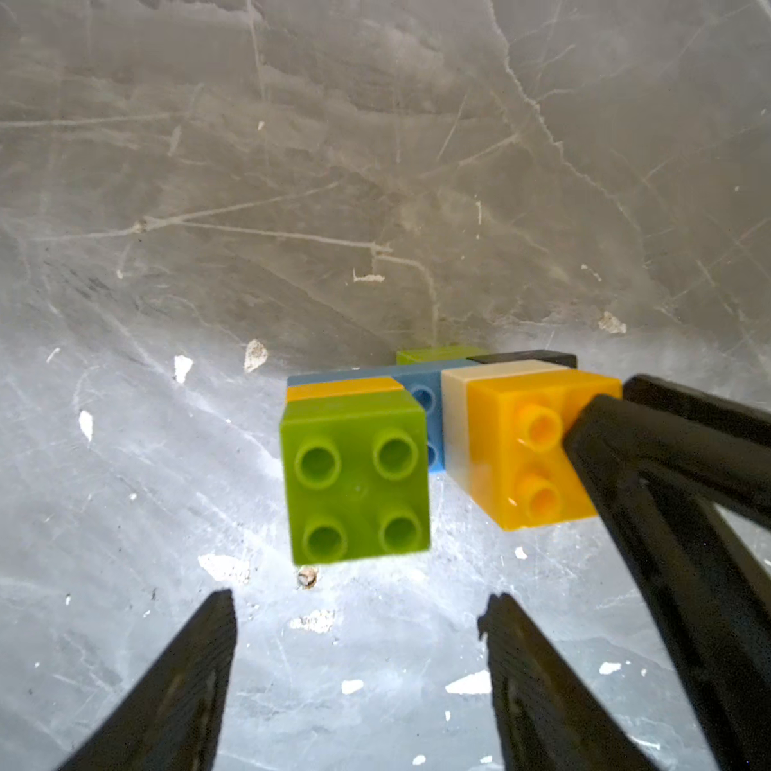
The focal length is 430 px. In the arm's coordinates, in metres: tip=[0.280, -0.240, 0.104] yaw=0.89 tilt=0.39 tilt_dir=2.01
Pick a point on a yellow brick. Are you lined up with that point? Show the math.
Yellow brick: at (527, 488)
Spot straight below the gripper: (315, 468)
Error right in the picture ≈ 0.040 m
Error up in the picture ≈ 0.025 m (measured in the arm's xy plane; from this camera angle, the point appears below the landing spot)
Picture right, in the arm's axes = (cos(yaw), sin(yaw)) = (cos(0.89), sin(0.89)) = (0.629, 0.777)
Picture up, in the arm's axes = (-sin(yaw), cos(yaw)) = (-0.777, 0.629)
Move = error right × picture right + error up × picture up = 0.040 × (0.629, 0.777) + 0.025 × (-0.777, 0.629) = (0.006, 0.047) m
Goal = tip + move = (0.280, -0.240) + (0.006, 0.047) = (0.286, -0.193) m
Length of the move = √(0.006² + 0.047²) = 0.047 m
Lined up (within 0.02 m)? 0.047 ≥ 0.02, so no
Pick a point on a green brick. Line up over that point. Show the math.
Green brick: at (351, 440)
Spot straight below the gripper: (315, 468)
Error right in the picture ≈ 0.000 m
Error up in the picture ≈ 0.038 m
Picture right, in the arm's axes = (cos(yaw), sin(yaw)) = (cos(0.89), sin(0.89)) = (0.629, 0.777)
Picture up, in the arm's axes = (-sin(yaw), cos(yaw)) = (-0.777, 0.629)
Move = error right × picture right + error up × picture up = 0.000 × (0.629, 0.777) + 0.038 × (-0.777, 0.629) = (-0.030, 0.024) m
Goal = tip + move = (0.280, -0.240) + (-0.030, 0.024) = (0.250, -0.216) m
Length of the move = √((-0.030)² + 0.024²) = 0.038 m
Lined up before moving (within 0.02 m)? 0.038 ≥ 0.02, so no
